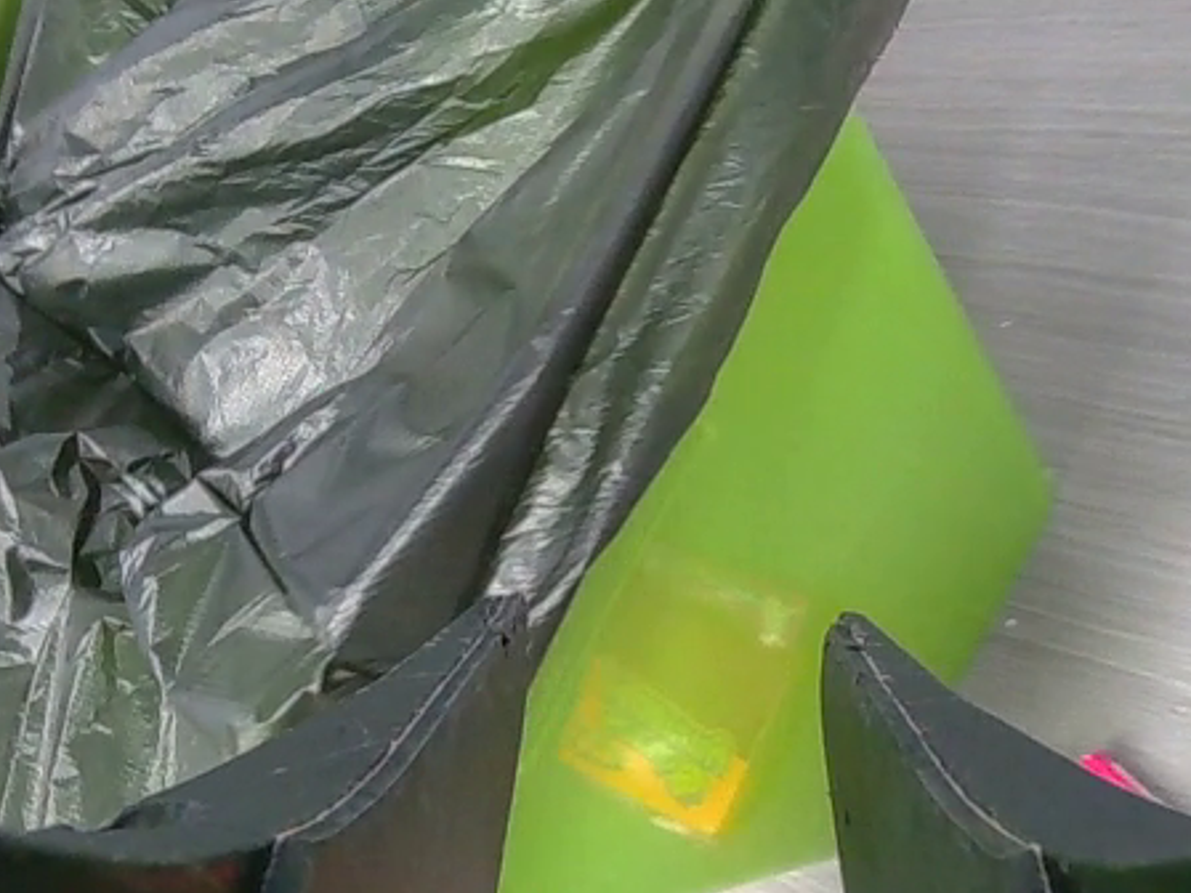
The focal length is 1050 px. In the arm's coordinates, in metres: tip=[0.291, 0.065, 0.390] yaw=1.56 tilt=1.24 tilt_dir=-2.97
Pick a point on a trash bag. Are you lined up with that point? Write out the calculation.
Trash bag: at (317, 213)
Where the gripper would land, going straight down: (1079, 771)
Offset right in the picture ≈ -0.092 m
Offset up in the picture ≈ 0.100 m
Picture right, in the arm's axes = (cos(yaw), sin(yaw)) = (cos(1.56), sin(1.56)) = (0.011, 1.000)
Picture up, in the arm's axes = (-sin(yaw), cos(yaw)) = (-1.000, 0.011)
Move = offset right × picture right + offset up × picture up = -0.092 × (0.011, 1.000) + 0.100 × (-1.000, 0.011) = (-0.101, -0.091) m
New position = tip + move = (0.291, 0.065) + (-0.101, -0.091) = (0.190, -0.026) m
Length of the move = √((-0.101)² + (-0.091)²) = 0.136 m
Lined up (within 0.02 m)? 0.136 ≥ 0.02, so no
